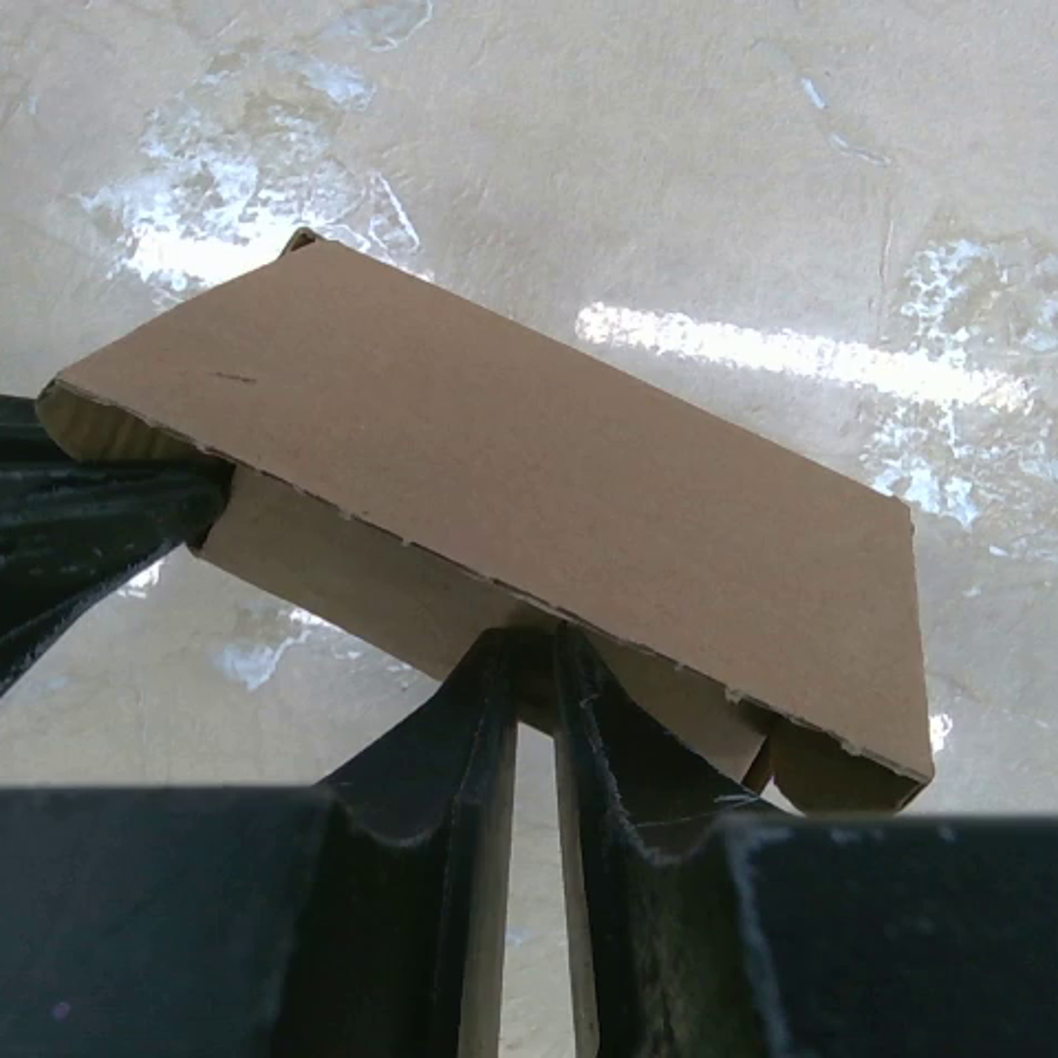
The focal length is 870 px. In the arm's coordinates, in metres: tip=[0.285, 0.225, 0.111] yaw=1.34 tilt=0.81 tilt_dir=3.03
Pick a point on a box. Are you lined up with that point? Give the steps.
Box: pixel (450, 474)
Spot straight below the gripper: (531, 646)
Gap right in the image ≈ -0.004 m
Gap up in the image ≈ 0.029 m
Image right, in the arm's axes = (cos(yaw), sin(yaw)) = (cos(1.34), sin(1.34)) = (0.229, 0.973)
Image up, in the arm's axes = (-sin(yaw), cos(yaw)) = (-0.973, 0.229)
Move = gap right * image right + gap up * image up = -0.004 * (0.229, 0.973) + 0.029 * (-0.973, 0.229) = (-0.029, 0.003) m
New position = tip + move = (0.285, 0.225) + (-0.029, 0.003) = (0.256, 0.228) m
Distance to move = sqrt((-0.029)^2 + 0.003^2) = 0.029 m
Lined up (within 0.02 m)? 0.029 >= 0.02, so no
